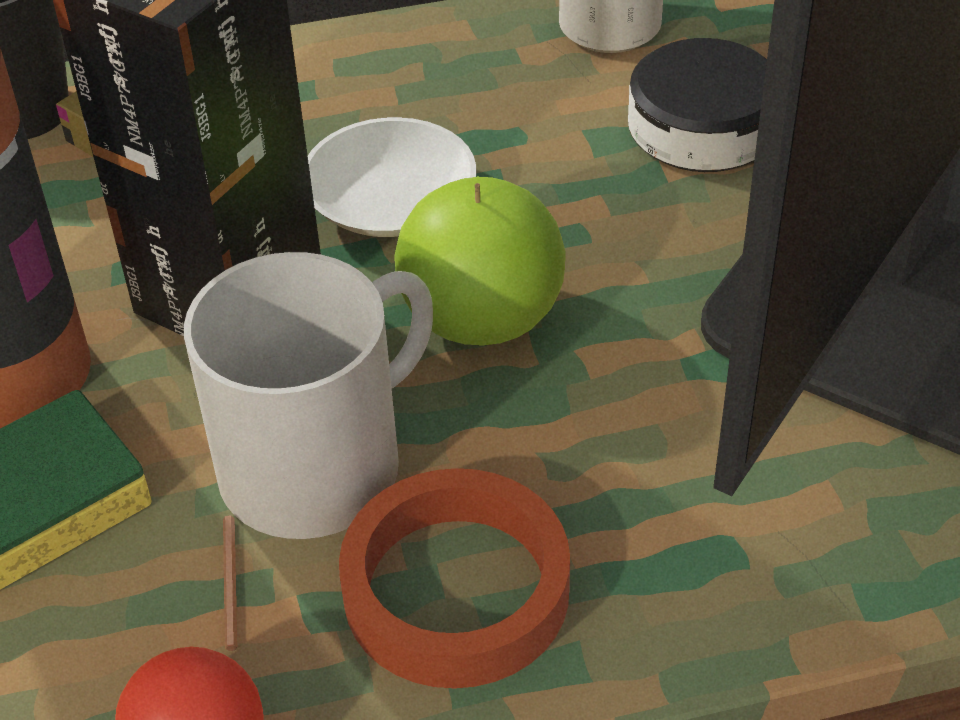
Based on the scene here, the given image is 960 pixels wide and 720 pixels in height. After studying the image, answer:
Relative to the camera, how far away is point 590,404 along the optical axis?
76.6 centimetres

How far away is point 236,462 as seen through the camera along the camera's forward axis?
0.687m

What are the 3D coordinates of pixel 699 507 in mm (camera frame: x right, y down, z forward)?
(99, 67, 721)

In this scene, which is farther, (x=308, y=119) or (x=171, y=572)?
(x=308, y=119)

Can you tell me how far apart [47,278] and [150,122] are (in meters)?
0.090

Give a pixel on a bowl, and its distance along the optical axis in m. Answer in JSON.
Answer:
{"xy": [383, 171], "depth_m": 0.884}

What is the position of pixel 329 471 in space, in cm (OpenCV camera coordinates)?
(-6.5, 4.8, 68.6)

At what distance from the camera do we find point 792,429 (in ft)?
2.465

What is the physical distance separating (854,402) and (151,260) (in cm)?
34.3

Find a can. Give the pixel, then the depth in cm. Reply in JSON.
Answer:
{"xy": [698, 104], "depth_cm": 86.7}

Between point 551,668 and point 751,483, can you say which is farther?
point 751,483

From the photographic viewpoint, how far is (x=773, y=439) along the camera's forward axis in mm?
747

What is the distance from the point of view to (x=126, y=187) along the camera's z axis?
29.28 inches

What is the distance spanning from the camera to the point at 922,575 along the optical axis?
692 millimetres

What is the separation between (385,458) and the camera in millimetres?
713

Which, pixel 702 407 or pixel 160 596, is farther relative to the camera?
pixel 702 407

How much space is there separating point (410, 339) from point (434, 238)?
4.9cm

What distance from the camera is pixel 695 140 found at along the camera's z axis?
0.862 m

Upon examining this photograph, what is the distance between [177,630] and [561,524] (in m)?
0.171
